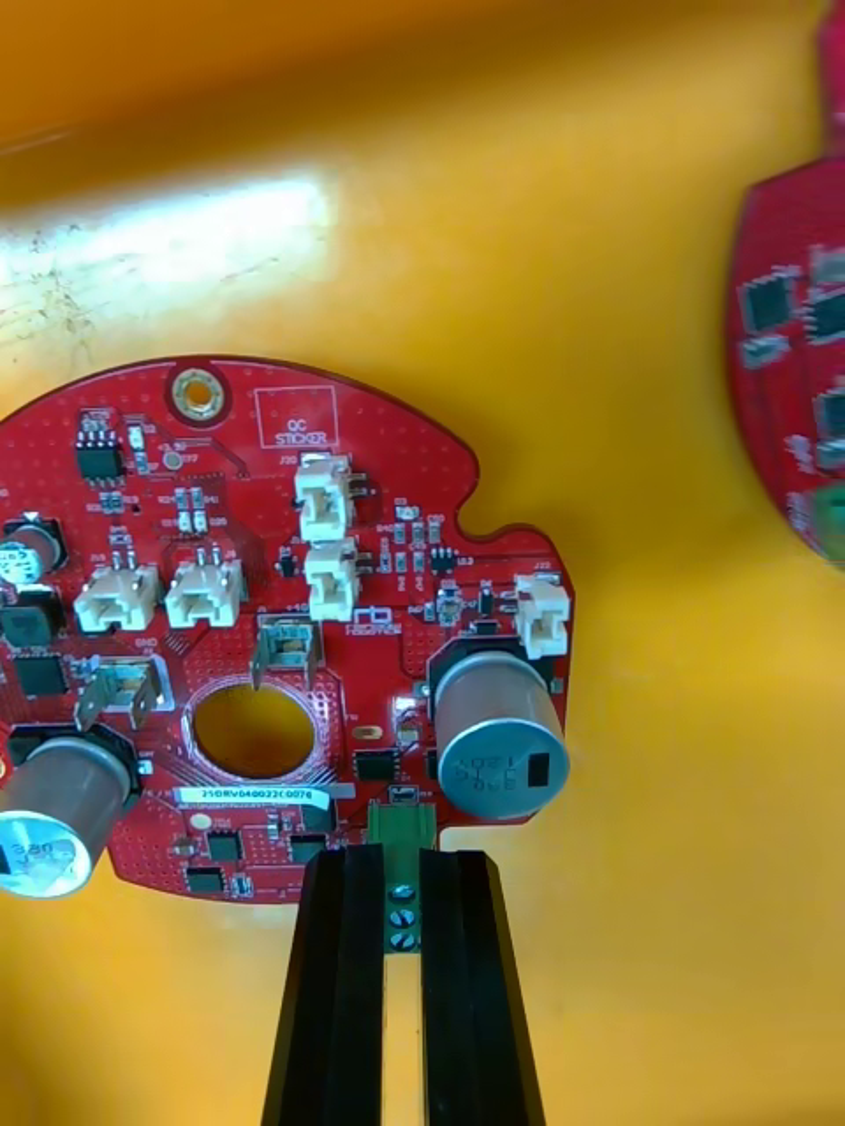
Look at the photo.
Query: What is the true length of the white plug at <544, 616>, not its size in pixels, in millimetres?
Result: Looks like 11 mm.
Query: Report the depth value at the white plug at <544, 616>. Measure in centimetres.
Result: The depth is 9.7 cm.
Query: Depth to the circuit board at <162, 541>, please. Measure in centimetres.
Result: 9.6 cm, roughly.
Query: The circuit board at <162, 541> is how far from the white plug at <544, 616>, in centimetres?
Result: Close to 5.4 cm.
